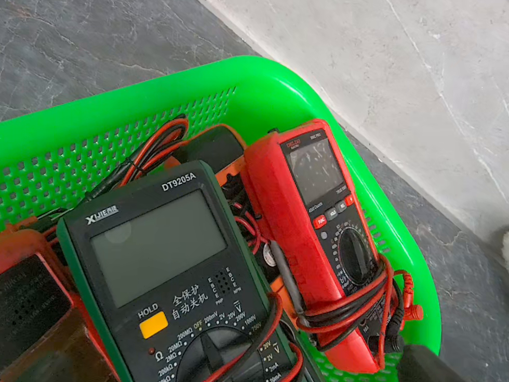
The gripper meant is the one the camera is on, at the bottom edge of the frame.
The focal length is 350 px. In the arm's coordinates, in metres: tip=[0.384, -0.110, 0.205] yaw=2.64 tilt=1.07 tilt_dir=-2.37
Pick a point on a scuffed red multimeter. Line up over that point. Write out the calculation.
Scuffed red multimeter: pixel (297, 180)
Where the gripper would land: (148, 379)
Error right in the image ≈ 0.091 m
Error up in the image ≈ 0.117 m
Image right, in the arm's axes = (cos(yaw), sin(yaw)) = (cos(2.64), sin(2.64)) = (-0.877, 0.481)
Image up, in the arm's axes = (-sin(yaw), cos(yaw)) = (-0.481, -0.877)
Move = error right * image right + error up * image up = 0.091 * (-0.877, 0.481) + 0.117 * (-0.481, -0.877) = (-0.136, -0.059) m
Target = tip + move = (0.384, -0.110) + (-0.136, -0.059) = (0.248, -0.169) m
Length of the move = sqrt((-0.136)^2 + (-0.059)^2) = 0.148 m
Already lined up (within 0.02 m)? 0.148 >= 0.02, so no
